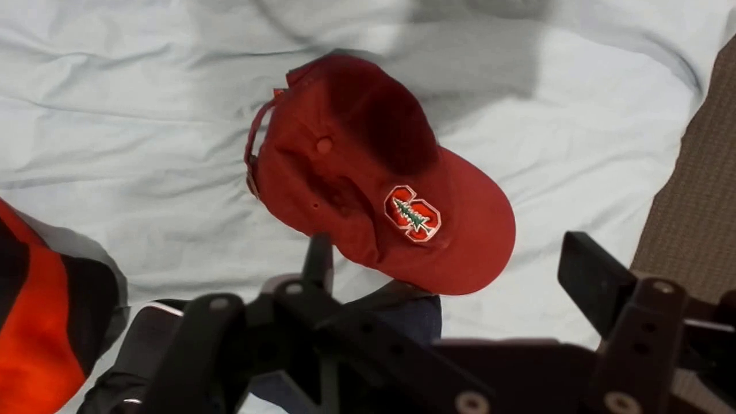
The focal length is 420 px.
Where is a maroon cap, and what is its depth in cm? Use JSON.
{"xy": [356, 173], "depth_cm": 38.2}
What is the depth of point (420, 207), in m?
0.376
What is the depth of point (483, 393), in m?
0.071
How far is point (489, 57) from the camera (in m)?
0.378
